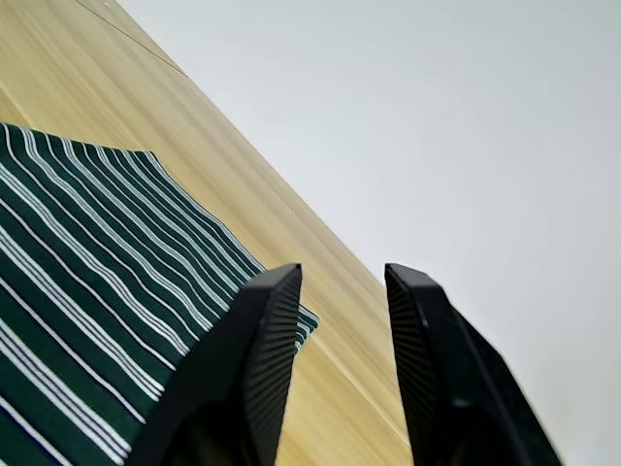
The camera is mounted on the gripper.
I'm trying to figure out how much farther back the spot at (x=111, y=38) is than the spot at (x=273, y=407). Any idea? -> 0.405 m
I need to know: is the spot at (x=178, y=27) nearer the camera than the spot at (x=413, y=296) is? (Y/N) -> N
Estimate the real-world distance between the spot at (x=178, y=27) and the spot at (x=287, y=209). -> 0.467 m
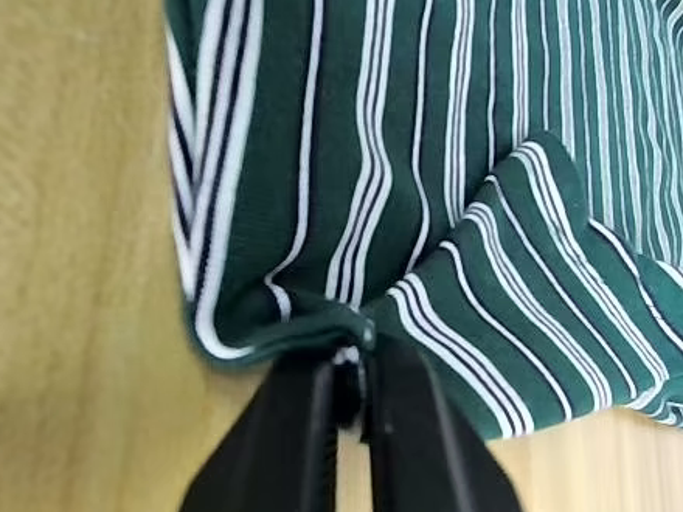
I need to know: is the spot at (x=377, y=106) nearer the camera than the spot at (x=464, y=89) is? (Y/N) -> Y
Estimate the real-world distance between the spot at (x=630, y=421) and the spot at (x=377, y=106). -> 0.202 m
